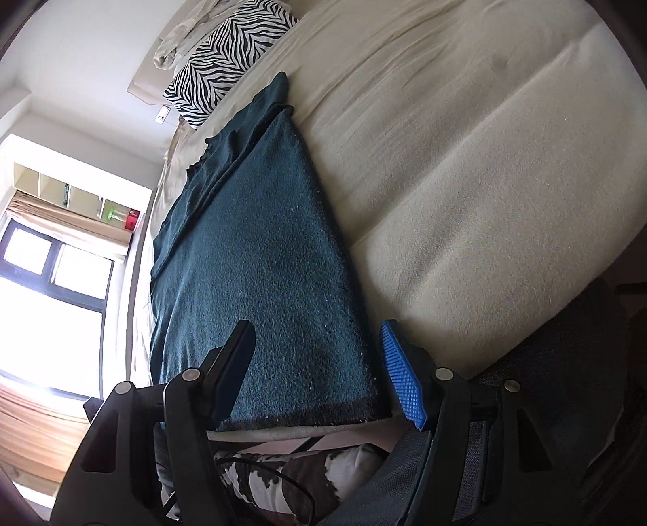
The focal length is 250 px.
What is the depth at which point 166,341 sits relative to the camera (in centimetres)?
32.4

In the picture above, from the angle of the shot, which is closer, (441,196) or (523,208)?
(523,208)

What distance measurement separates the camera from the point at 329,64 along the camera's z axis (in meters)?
0.248

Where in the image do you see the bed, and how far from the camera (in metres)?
(485, 162), 0.101 metres

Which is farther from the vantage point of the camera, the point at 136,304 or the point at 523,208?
the point at 136,304

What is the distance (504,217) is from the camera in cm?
9.0

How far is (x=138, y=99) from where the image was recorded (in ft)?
4.248

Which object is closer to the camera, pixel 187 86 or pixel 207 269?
pixel 207 269

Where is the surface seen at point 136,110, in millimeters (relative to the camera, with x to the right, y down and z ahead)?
(-1484, -1227, 1367)

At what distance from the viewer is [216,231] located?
11.80 inches

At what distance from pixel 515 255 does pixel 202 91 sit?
98.5cm

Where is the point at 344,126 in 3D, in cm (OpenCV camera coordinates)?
(2.3, -11.4, 19.0)

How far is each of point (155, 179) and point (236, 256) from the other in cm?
215.1

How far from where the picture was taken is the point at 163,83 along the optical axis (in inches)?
46.68

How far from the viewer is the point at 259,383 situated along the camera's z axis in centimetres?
16.5

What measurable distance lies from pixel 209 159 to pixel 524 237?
462mm

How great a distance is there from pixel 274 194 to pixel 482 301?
7.78 inches

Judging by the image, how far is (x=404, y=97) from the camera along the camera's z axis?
152 millimetres
